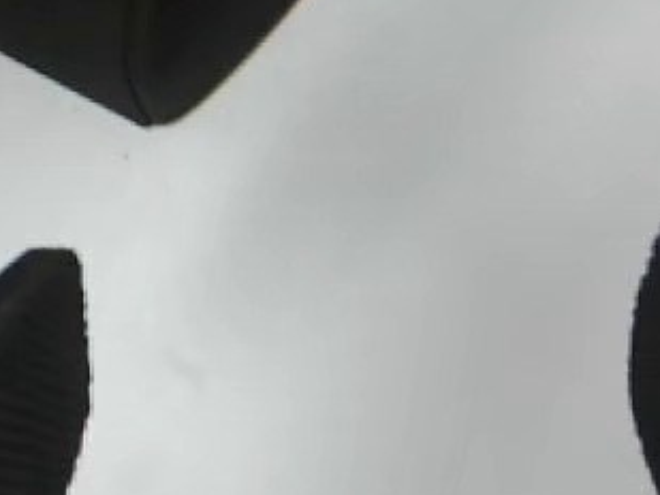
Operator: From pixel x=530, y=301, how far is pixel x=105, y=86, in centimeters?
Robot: About 16.7 cm apart.
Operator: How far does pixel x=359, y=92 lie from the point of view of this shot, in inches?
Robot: Close to 14.7 in.
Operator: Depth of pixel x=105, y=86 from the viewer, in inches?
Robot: It's roughly 13.6 in from the lens.
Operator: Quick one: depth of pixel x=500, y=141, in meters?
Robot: I'd estimate 0.375 m.
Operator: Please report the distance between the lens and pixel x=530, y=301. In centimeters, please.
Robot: Its depth is about 38.0 cm.
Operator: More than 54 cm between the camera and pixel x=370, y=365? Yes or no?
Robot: No
